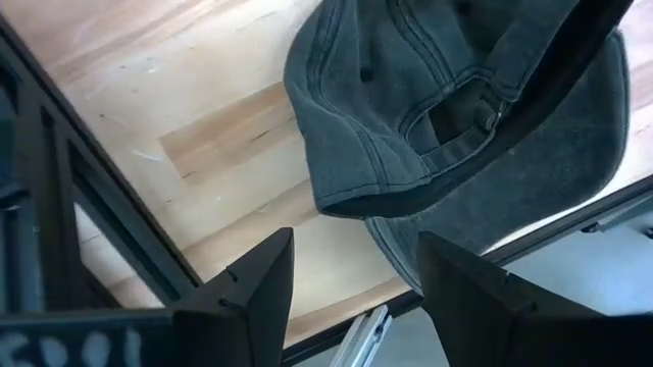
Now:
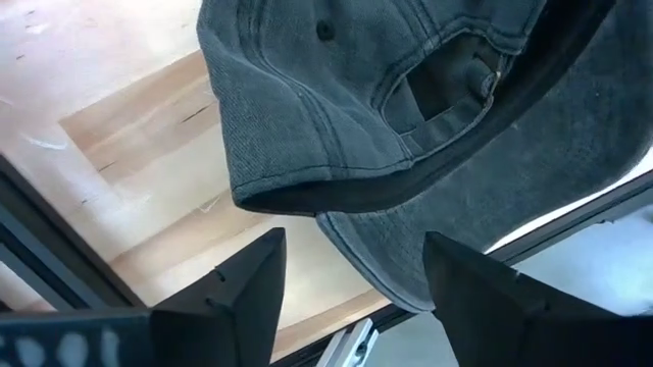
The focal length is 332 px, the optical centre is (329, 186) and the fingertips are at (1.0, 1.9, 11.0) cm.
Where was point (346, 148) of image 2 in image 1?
[387, 170]
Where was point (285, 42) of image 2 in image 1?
[337, 84]
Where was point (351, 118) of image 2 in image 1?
[386, 145]
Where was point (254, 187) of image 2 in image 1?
[332, 198]
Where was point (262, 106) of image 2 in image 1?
[335, 140]
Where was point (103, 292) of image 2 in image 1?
[178, 273]
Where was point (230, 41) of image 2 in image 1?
[302, 86]
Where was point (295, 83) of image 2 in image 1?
[348, 118]
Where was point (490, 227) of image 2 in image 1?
[488, 232]
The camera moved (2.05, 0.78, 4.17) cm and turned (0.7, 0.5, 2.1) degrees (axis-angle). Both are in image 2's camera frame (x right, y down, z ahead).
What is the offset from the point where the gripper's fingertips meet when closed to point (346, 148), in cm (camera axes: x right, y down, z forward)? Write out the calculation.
In image 1: (387, 170)
Lens distortion: small
With the camera's turn undone = (387, 170) rotated by (-0.7, -0.5, -2.1) degrees = (383, 172)
Disparity in x = 383 − 346 = 37 px
Pixels from centre = 383 − 329 = 54 px
Depth = (focal length × move right − pixels from centre × move ahead) / disparity = (332 × 2.05 − 54 × 4.17) / 37 = (680.6 − 225.18) / 37 = 455.42 / 37 = 12.3 cm
Right of the camera = (x − centre x) × depth / focal length = (346 − 329) × 12.3 / 332 = 0.6 cm
Down from the camera = (y − centre y) × depth / focal length = (148 − 186) × 12.3 / 332 = -1.4 cm
Offset = (right, down, depth) − fingertips = (0.6, -1.4, 12.3) − (1.0, 1.9, 11.0) = (-0.4, -3.3, 1.3) cm
Would the fingertips close on that exact spot? no
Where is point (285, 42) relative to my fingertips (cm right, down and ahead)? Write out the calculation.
In image 1: (337, 84)
Lens distortion: small
With the camera's turn undone = (337, 84) rotated by (-0.7, -0.5, -2.1) degrees = (330, 88)
Disparity in y = 88 − 42 = 46 px
Pixels from centre = 88 − 186 = -98 px
Depth = (focal length × move down − pixels from centre × move ahead) / disparity = (332 × 0.78 − (-98) × 4.17) / 46 = (258.96 − (-408.66)) / 46 = 667.62 / 46 = 14.5 cm
Right of the camera = (x − centre x) × depth / focal length = (285 − 329) × 14.5 / 332 = -1.9 cm
Down from the camera = (y − centre y) × depth / focal length = (42 − 186) × 14.5 / 332 = -6.3 cm
Offset = (right, down, depth) − fingertips = (-1.9, -6.3, 14.5) − (1.0, 1.9, 11.0) = (-2.9, -8.2, 3.5) cm
Would the fingertips close on that exact spot? no
